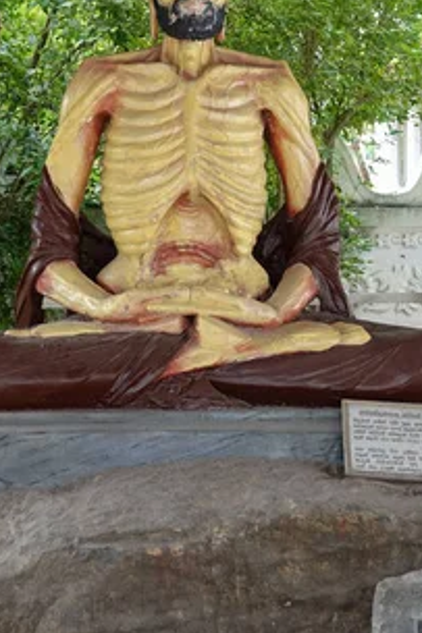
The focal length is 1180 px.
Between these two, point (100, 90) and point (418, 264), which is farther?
point (418, 264)

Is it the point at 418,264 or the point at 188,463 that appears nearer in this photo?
the point at 188,463

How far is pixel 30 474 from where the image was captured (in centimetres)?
327

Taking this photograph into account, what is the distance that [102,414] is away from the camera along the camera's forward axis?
133 inches

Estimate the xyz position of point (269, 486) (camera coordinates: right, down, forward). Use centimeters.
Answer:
(15, 43, 305)

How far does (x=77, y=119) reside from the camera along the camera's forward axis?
398cm

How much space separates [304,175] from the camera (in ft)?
13.2

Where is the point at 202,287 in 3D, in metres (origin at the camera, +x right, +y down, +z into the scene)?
(-0.03, -0.09, 3.70)

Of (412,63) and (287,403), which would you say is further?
(412,63)

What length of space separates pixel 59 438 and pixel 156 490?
37 cm

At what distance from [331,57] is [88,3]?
1.65 meters

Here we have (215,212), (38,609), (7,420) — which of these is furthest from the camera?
(215,212)

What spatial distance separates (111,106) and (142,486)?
148cm

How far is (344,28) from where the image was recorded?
739 cm

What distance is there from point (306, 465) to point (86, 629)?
2.60 ft

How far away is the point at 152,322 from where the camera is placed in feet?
11.8

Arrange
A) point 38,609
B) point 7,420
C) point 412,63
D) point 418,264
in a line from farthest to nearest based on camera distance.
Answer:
point 418,264 → point 412,63 → point 7,420 → point 38,609

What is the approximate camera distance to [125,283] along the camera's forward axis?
153 inches

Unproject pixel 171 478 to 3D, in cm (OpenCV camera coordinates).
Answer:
(-10, 42, 315)

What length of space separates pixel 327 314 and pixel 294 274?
7.6 inches

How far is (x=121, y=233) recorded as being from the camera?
3938mm

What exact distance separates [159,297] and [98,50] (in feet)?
15.5

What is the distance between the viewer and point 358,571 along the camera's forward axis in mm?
2865
